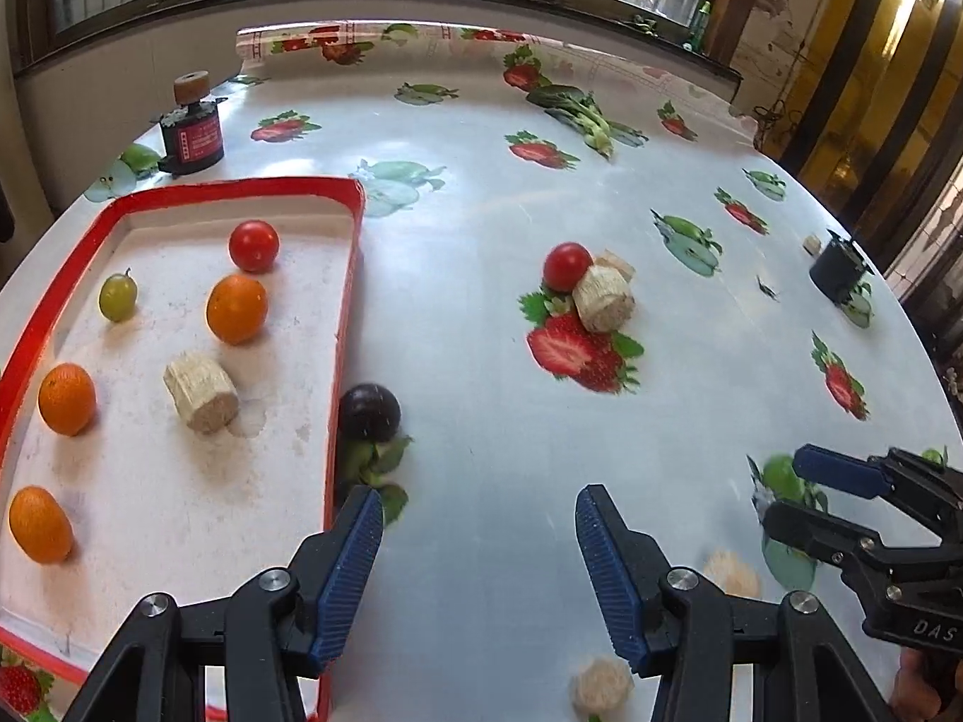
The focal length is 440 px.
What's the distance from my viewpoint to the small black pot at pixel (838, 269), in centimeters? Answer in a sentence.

In camera coordinates, the small black pot at pixel (838, 269) has a depth of 34.8 cm.

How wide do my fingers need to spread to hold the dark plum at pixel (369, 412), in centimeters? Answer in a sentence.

Edge to edge, the dark plum at pixel (369, 412) spans 2.6 cm.

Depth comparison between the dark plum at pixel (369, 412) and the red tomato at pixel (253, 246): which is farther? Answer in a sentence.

Measured from the camera, the farther of the dark plum at pixel (369, 412) and the red tomato at pixel (253, 246) is the red tomato.

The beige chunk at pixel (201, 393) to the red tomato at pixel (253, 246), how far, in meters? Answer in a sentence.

The red tomato at pixel (253, 246) lies at a distance from the beige chunk at pixel (201, 393) of about 0.103 m.

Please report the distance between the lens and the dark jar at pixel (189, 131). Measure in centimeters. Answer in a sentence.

The dark jar at pixel (189, 131) appears at a camera distance of 26.9 cm.

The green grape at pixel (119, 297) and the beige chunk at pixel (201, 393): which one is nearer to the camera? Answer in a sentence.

Out of the green grape at pixel (119, 297) and the beige chunk at pixel (201, 393), closest to the camera is the beige chunk.

